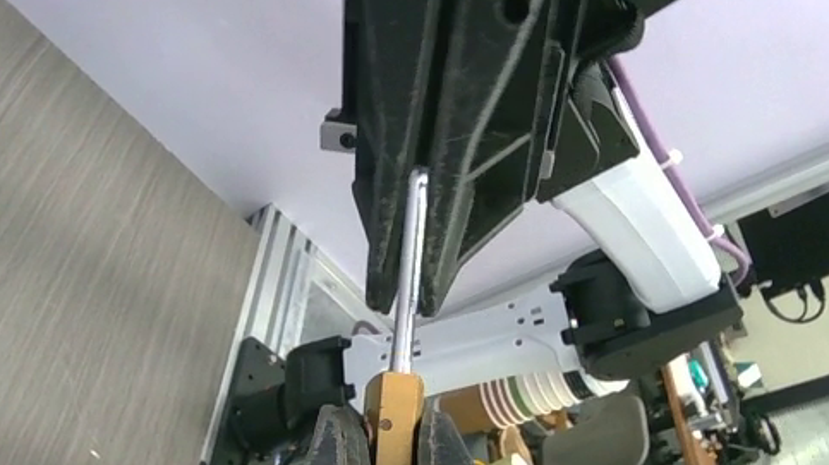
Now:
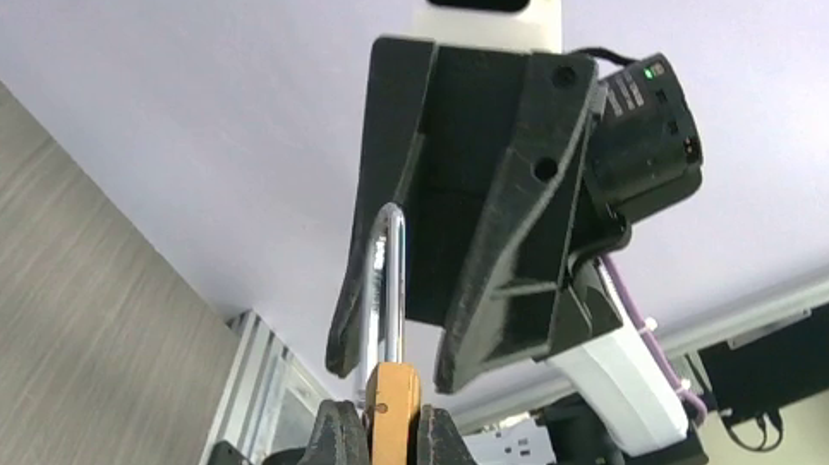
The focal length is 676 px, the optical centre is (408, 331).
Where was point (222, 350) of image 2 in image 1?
[242, 248]
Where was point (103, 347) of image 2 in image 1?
[121, 252]
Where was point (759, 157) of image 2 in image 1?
[807, 0]
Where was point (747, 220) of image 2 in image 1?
[791, 75]
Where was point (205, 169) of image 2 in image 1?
[206, 58]
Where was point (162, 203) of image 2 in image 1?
[166, 98]
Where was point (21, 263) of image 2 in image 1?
[27, 171]
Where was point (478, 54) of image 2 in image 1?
out of view
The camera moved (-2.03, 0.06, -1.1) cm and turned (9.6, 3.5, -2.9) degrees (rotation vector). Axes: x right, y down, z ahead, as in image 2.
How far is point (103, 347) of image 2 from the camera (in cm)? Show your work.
In image 1: (121, 252)
Lens distortion: small
Without the rotation = (121, 252) rotated by (-9.6, -3.5, 2.9) degrees = (75, 349)
Disparity in x = 75 − 103 = -28 px
Pixels from centre = 75 − 408 = -333 px
Depth = (focal length × move right − pixels from centre × move ahead) ÷ disparity = (676 × (-2.03) − (-333) × (-1.1)) ÷ (-28) = (-1372.28 − 366.3) ÷ (-28) = -1738.58 ÷ (-28) = 62.1 cm
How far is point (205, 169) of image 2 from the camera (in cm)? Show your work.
In image 1: (206, 58)
Lens distortion: small
Without the rotation = (206, 58) rotated by (-9.6, -3.5, 2.9) degrees = (183, 168)
Disparity in x = 183 − 205 = -22 px
Pixels from centre = 183 − 408 = -225 px
Depth = (focal length × move right − pixels from centre × move ahead) ÷ disparity = (676 × (-2.03) − (-225) × (-1.1)) ÷ (-22) = (-1372.28 − 247.5) ÷ (-22) = -1619.78 ÷ (-22) = 73.6 cm
